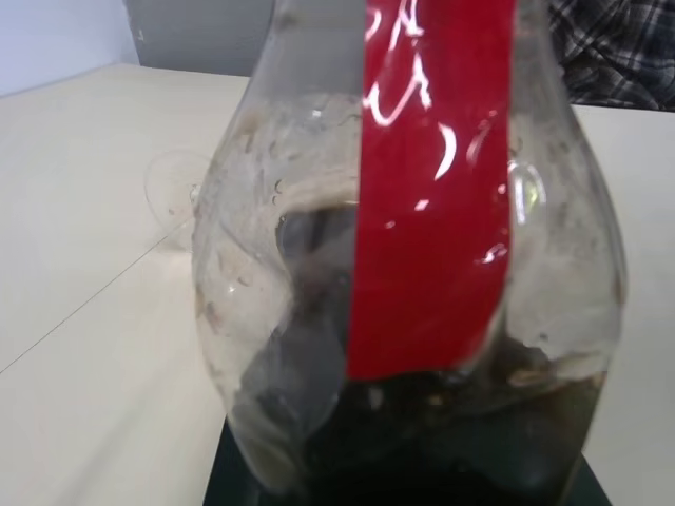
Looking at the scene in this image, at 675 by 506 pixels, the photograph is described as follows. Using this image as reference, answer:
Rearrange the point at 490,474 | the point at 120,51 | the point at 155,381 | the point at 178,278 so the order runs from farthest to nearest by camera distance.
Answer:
the point at 120,51
the point at 178,278
the point at 155,381
the point at 490,474

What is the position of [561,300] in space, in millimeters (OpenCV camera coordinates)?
(75, 15, 137)

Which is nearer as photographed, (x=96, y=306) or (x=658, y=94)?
(x=96, y=306)

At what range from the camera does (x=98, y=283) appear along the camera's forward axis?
0.770 ft

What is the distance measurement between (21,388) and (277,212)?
13.8 cm

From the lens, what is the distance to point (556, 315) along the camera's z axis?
0.132 meters

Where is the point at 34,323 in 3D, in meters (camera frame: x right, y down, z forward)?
(-0.155, 0.034, 0.211)

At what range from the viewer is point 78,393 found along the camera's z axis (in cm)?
17.6

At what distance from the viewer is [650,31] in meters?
0.713

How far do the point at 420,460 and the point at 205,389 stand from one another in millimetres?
138

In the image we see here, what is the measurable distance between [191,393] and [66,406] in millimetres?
51

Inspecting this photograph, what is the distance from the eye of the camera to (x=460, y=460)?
6.1cm

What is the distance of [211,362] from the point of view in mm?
137

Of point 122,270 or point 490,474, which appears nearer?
point 490,474

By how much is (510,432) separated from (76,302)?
23.0cm

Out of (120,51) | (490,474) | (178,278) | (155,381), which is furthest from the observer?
(120,51)

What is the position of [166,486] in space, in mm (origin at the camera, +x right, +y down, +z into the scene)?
(-60, 81, 144)

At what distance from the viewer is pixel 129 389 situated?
6.98 inches

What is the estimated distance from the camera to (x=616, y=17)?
711mm

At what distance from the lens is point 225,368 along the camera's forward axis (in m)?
0.127

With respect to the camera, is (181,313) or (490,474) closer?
(490,474)

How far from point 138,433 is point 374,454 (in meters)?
0.135
